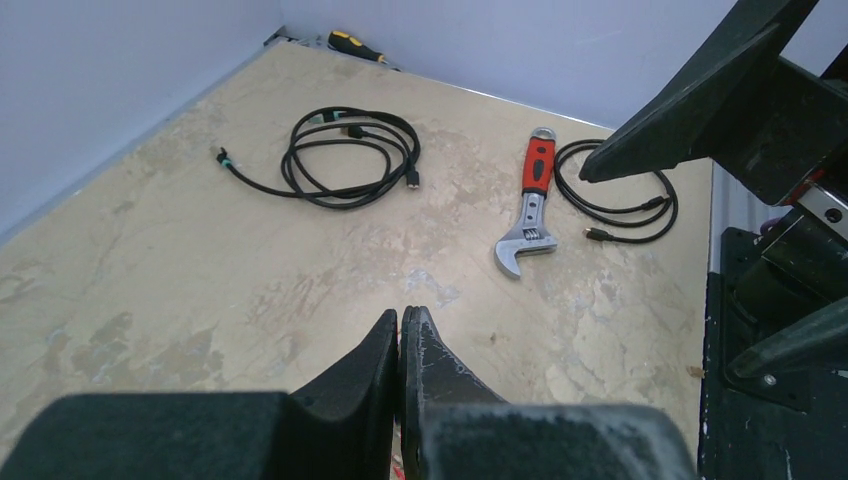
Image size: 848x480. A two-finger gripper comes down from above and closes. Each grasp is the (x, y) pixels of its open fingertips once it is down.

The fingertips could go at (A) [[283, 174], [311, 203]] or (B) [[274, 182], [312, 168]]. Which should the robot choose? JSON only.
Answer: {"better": "B", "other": "too_narrow"}

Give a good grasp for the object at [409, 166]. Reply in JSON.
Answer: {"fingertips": [[274, 172], [313, 166]]}

